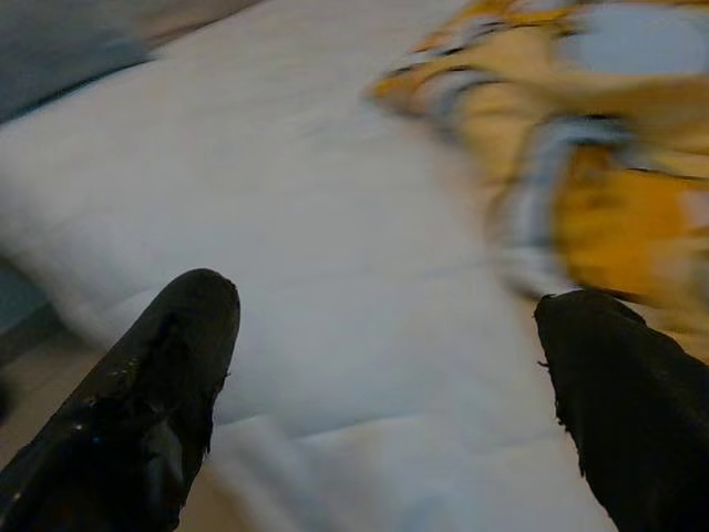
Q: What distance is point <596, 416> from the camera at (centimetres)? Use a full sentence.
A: The depth of point <596, 416> is 7.8 centimetres.
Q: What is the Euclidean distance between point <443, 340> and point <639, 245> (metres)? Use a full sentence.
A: The vector from point <443, 340> to point <639, 245> has a length of 0.120 metres.
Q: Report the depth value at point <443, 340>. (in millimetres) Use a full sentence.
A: Measured from the camera, point <443, 340> is 257 millimetres away.
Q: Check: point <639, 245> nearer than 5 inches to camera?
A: no
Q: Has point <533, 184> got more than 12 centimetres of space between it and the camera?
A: yes
